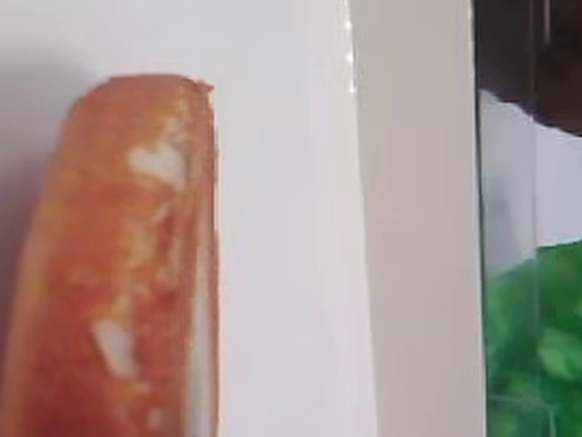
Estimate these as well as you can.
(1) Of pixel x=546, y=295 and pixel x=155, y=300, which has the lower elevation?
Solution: Pixel x=546, y=295 is lower.
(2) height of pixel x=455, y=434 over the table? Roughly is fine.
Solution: Its height is 2 centimetres.
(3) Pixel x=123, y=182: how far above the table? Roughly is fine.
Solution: Its height is 5 centimetres.
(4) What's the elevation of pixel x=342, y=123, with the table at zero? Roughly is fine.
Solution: It's 0 centimetres up.
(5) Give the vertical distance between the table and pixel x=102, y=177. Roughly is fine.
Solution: It's 5 centimetres up.
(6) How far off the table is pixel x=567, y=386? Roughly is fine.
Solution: It's 3 centimetres up.
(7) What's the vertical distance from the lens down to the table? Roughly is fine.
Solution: The camera is at 12 centimetres.
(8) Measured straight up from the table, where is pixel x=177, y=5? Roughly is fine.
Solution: It's 0 centimetres up.
